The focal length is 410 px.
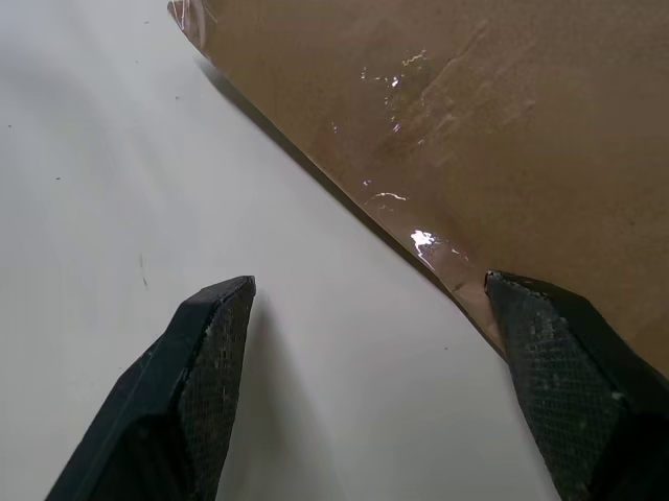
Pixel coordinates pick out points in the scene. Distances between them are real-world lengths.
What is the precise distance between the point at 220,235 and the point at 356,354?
0.053 m

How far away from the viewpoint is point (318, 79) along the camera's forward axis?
0.377ft

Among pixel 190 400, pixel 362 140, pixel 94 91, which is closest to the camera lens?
pixel 190 400

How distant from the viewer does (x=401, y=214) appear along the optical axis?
108mm

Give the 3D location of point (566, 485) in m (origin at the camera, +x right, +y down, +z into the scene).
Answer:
(0.040, 0.040, 0.070)

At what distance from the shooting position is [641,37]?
0.086 meters

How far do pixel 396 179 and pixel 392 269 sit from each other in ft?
0.084

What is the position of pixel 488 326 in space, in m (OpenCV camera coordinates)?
(0.040, 0.019, 0.103)

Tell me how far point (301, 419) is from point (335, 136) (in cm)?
7.4

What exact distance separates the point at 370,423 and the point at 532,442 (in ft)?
0.119

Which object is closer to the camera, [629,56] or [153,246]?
[629,56]

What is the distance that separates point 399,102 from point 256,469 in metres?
0.094

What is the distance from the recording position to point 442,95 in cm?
10.2

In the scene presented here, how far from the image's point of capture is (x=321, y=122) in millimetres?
116

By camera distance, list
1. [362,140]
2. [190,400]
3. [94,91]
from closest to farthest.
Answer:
[190,400], [362,140], [94,91]

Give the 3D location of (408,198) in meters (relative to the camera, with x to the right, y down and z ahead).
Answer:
(0.020, -0.013, 0.107)

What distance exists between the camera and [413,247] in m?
0.106

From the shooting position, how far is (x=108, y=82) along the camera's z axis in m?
0.157

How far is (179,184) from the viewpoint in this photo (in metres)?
0.133

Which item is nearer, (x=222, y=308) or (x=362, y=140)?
(x=222, y=308)

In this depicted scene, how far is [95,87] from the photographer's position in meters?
0.156

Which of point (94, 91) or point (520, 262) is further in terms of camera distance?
point (94, 91)

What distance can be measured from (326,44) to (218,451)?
0.341 feet
